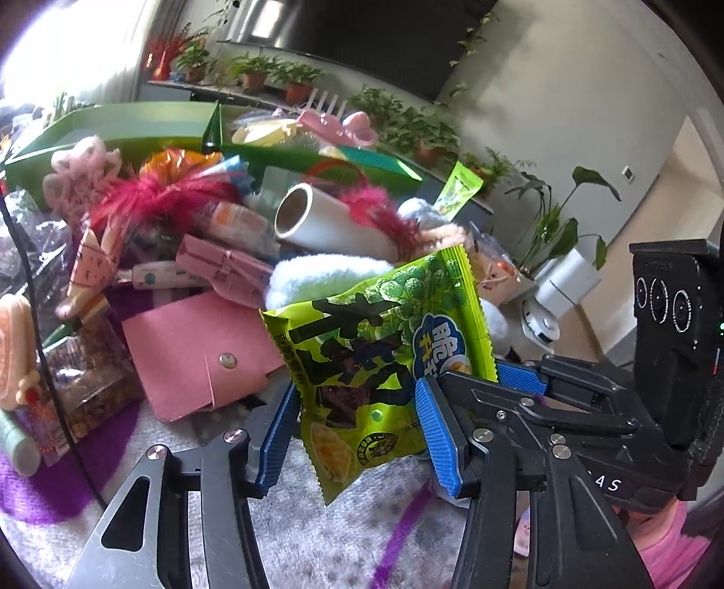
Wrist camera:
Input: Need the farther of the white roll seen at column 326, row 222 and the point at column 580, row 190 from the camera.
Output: The point at column 580, row 190
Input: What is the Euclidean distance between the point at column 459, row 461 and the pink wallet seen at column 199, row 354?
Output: 135 mm
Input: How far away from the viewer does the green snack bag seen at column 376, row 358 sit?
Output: 123 mm
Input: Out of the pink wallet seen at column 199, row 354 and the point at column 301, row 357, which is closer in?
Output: The point at column 301, row 357
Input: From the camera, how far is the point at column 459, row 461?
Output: 67 mm
